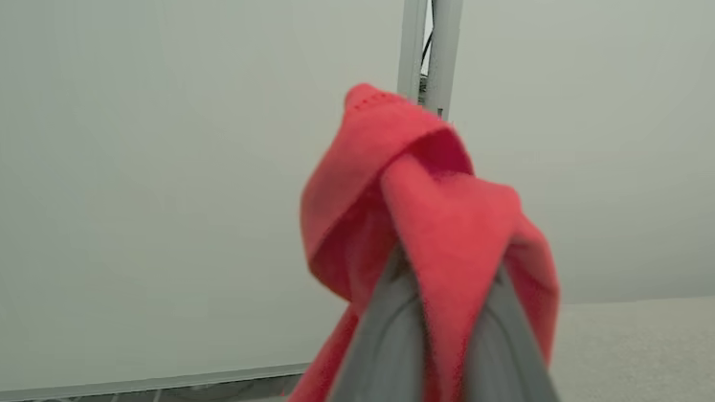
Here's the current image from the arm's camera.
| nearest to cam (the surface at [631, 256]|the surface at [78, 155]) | surface at [78, 155] |
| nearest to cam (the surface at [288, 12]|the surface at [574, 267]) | surface at [288, 12] |
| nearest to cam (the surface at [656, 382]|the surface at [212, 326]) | surface at [656, 382] |
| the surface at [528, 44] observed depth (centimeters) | 62.0 |
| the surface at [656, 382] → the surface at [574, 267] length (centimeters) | 46.7 |
